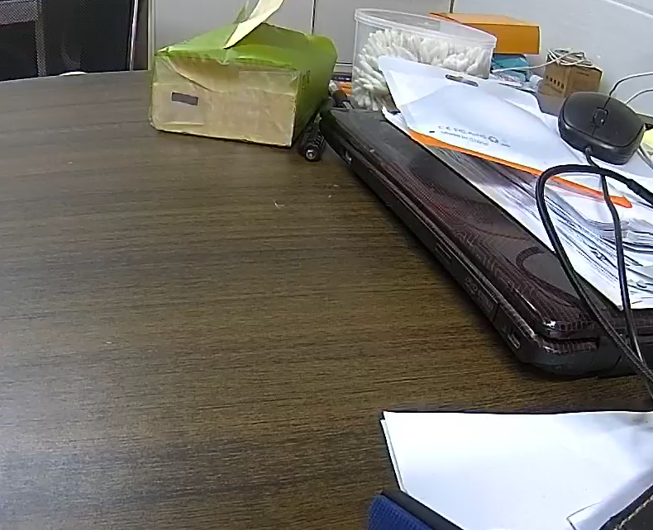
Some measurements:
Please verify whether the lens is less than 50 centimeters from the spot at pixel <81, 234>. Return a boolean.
true
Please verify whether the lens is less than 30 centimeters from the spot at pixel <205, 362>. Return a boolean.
true
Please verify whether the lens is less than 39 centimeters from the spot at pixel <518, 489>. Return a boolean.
true
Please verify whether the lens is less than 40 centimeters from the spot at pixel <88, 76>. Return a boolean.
false
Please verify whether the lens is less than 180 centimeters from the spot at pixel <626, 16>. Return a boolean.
true
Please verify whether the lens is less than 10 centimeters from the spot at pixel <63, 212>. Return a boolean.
false
